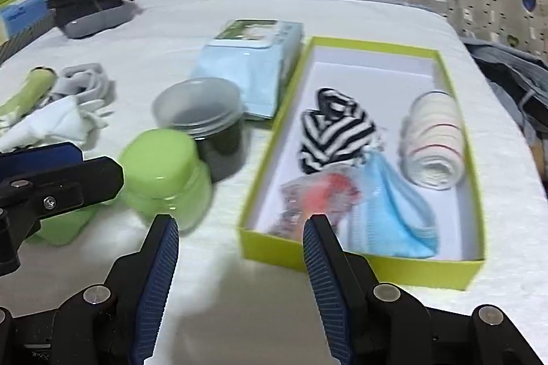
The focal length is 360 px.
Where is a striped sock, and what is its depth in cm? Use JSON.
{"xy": [334, 137], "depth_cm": 26.4}
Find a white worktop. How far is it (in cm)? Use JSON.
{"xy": [240, 357], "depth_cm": 17.2}
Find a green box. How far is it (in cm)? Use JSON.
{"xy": [424, 272], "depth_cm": 17.7}
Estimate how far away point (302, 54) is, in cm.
37.4
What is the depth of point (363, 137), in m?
0.258
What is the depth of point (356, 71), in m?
0.396
